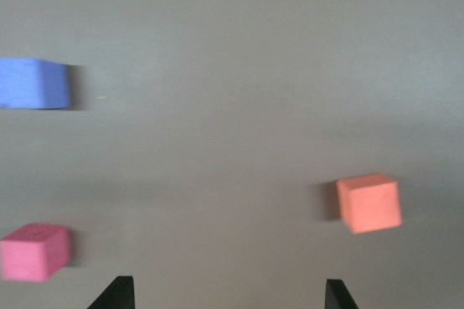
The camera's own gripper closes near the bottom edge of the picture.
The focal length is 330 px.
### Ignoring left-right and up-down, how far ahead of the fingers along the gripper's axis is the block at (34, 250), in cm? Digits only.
26.8

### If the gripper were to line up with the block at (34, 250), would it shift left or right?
left

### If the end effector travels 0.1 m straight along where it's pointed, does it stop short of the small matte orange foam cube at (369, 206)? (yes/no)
yes

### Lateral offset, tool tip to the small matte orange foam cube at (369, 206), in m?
0.163 to the right

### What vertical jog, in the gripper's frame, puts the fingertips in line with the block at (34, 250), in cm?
6.6 down

